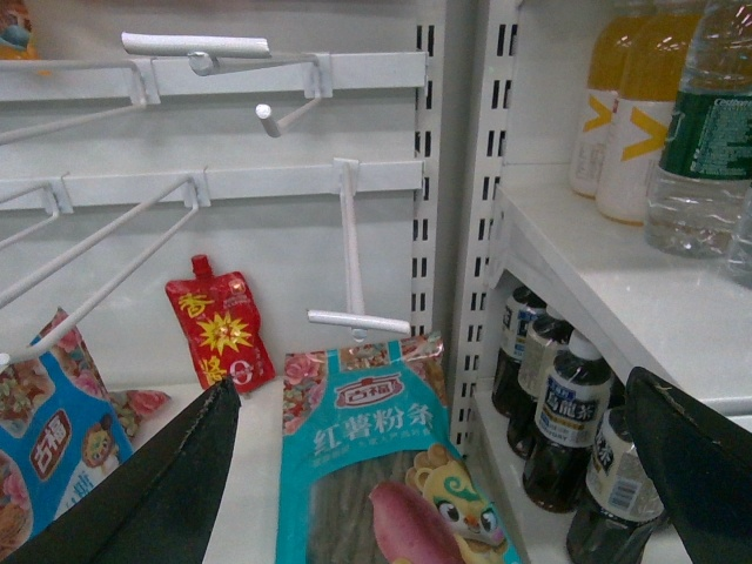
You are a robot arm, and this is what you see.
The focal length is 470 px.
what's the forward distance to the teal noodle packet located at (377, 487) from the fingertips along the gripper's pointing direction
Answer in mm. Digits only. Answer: 191
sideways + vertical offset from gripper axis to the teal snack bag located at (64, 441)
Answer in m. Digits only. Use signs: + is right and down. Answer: (-0.228, 0.179)
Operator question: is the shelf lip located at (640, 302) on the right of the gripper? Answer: yep
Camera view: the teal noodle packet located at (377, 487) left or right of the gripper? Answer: left
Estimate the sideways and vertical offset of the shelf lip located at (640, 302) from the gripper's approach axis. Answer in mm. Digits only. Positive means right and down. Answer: (158, 90)
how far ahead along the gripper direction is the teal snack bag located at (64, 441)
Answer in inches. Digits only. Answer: 5.9
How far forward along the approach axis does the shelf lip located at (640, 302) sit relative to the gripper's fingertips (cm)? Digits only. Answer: 18.4
